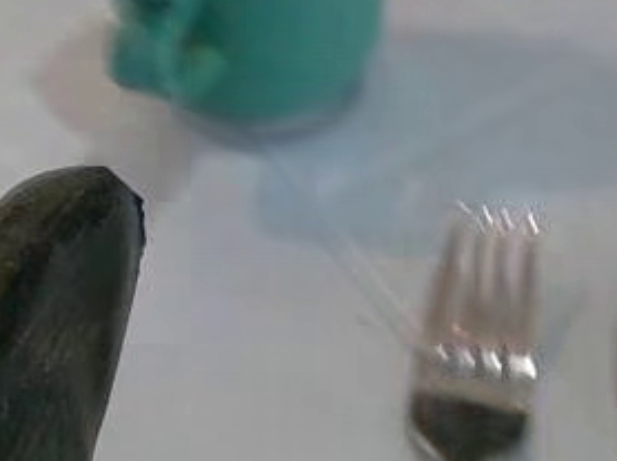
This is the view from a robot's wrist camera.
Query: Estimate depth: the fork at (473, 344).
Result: 19.5 centimetres
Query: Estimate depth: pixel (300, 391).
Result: 18.7 centimetres
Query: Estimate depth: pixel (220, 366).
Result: 19.2 centimetres
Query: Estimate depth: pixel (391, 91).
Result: 27.3 centimetres
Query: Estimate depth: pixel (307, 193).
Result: 23.6 centimetres
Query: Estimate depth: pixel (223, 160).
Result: 24.7 centimetres
